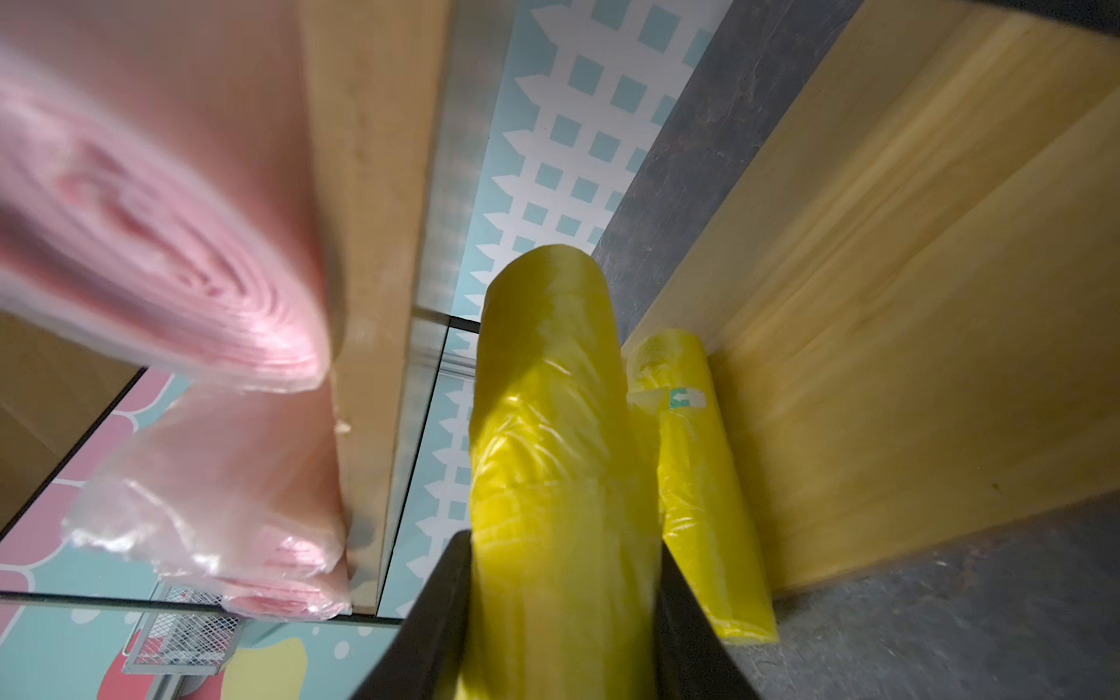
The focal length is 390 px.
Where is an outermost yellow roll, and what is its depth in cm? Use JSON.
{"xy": [566, 541], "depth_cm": 7.4}
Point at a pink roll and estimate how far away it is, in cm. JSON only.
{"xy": [161, 258], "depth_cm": 5.2}
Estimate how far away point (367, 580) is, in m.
0.16
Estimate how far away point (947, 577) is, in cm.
12.0
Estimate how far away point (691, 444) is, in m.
0.18
